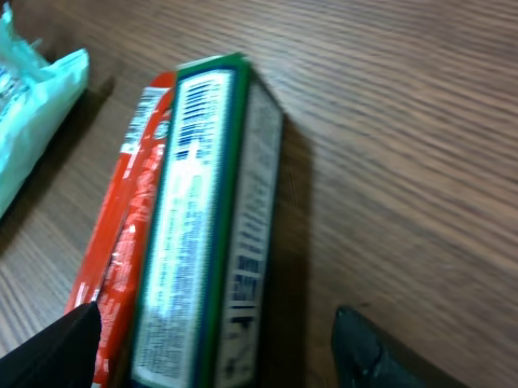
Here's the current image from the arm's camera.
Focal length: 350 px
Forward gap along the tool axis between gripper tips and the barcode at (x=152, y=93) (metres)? 0.079 metres
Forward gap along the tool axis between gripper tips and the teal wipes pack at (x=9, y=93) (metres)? 0.087 metres
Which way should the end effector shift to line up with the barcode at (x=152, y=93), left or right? left
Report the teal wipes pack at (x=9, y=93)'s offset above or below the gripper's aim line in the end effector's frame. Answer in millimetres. up: 47 millimetres
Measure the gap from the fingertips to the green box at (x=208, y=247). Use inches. 0.9 inches
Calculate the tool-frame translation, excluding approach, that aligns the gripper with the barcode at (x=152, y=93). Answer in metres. left: 0.027 metres, then up: 0.048 metres
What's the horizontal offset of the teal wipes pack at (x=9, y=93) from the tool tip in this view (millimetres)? left: 93 millimetres
